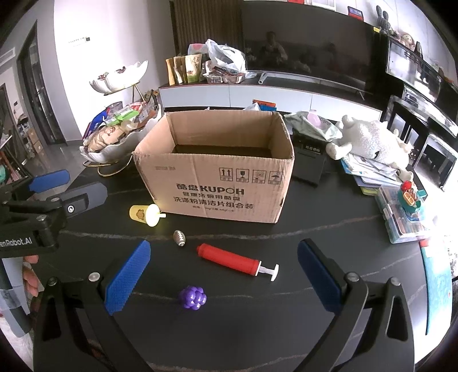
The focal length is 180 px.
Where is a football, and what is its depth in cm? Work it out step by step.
Pixel: (179, 237)
Endpoints: (175, 230), (183, 246)
Size in pixels = √((183 − 175)² + (246 − 230)²) = 18 px
Physical size ≈ 3.1 cm
Depth = focal length × physical size / size in pixels = 180 × 3.1 / 18 = 31.0 cm
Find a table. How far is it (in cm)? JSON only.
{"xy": [257, 329], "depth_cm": 18.7}
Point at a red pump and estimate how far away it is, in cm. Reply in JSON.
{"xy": [229, 258], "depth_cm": 25.2}
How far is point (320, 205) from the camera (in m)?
0.33
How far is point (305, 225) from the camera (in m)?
0.30
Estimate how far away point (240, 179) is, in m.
0.24
